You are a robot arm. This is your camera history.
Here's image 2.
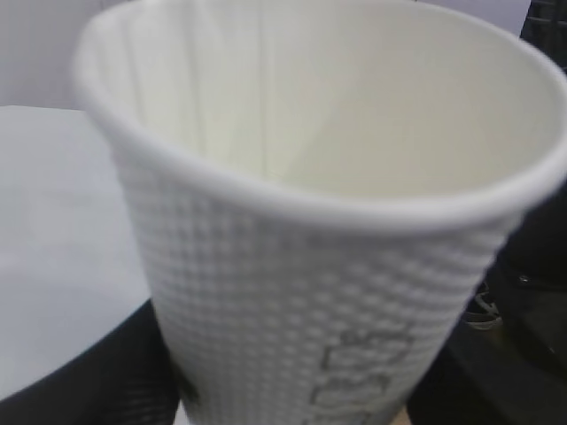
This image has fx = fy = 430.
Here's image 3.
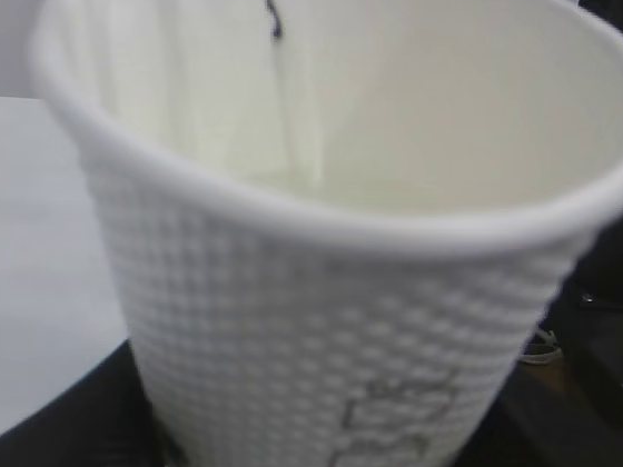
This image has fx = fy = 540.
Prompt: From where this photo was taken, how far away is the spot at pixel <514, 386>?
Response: about 0.089m

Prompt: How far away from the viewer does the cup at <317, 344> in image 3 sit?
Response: about 0.064m

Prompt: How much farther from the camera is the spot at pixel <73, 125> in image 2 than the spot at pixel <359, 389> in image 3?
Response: 0.450m

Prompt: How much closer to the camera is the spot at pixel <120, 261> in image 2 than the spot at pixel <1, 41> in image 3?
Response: 0.157m

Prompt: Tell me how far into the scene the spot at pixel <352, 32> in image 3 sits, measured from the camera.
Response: about 0.124m

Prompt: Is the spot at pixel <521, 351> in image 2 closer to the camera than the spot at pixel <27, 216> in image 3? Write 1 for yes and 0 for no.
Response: 1

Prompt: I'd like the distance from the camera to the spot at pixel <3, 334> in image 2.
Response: about 0.292m

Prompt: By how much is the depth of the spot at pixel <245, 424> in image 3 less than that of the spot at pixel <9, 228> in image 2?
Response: 0.293m

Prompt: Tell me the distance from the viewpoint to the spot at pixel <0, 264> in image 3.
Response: about 0.361m

